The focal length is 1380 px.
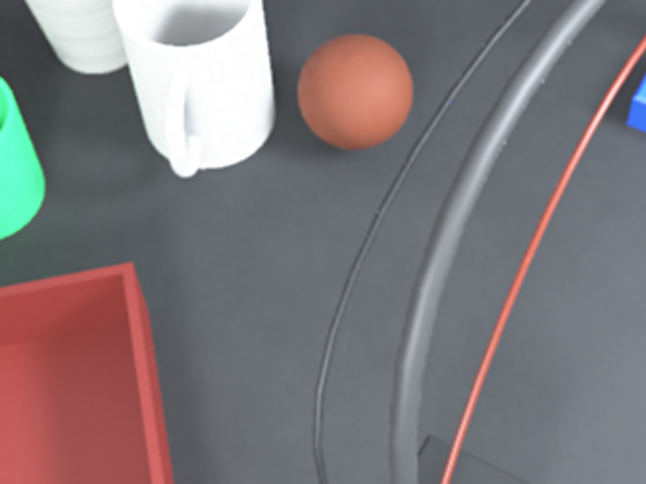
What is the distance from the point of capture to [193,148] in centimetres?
81.5

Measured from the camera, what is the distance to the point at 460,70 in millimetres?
875

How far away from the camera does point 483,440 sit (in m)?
0.741

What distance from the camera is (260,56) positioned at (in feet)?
2.613

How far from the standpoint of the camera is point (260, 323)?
0.785 metres

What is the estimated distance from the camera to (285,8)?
0.909m

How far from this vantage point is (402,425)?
55.1 centimetres

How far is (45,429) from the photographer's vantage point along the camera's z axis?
75.4 cm
